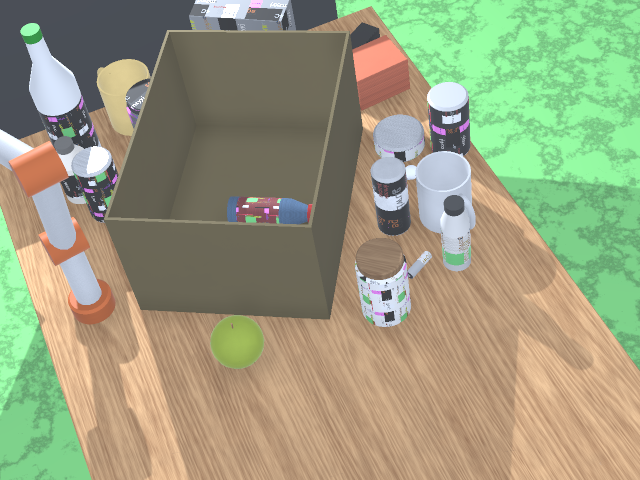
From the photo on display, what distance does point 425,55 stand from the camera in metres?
3.159

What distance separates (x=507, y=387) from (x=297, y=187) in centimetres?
51.0

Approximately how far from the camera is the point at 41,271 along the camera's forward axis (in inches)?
76.11

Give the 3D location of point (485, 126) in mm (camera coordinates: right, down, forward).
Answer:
(412, -283, 2971)

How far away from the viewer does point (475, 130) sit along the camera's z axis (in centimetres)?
296.7

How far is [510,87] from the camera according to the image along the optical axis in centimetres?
304.6

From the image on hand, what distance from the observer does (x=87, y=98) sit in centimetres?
244.5

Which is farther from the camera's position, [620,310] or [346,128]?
[620,310]

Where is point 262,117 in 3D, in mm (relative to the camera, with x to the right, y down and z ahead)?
(-99, -211, 2055)

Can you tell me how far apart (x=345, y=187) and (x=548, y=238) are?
965 millimetres

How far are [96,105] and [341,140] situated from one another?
0.808m

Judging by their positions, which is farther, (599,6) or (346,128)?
(599,6)

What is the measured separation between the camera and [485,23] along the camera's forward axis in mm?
3209

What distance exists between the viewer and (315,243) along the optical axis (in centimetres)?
166.8

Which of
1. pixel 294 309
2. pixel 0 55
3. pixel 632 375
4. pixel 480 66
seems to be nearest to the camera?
pixel 632 375

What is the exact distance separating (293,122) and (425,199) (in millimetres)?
332

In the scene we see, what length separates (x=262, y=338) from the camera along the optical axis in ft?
5.719
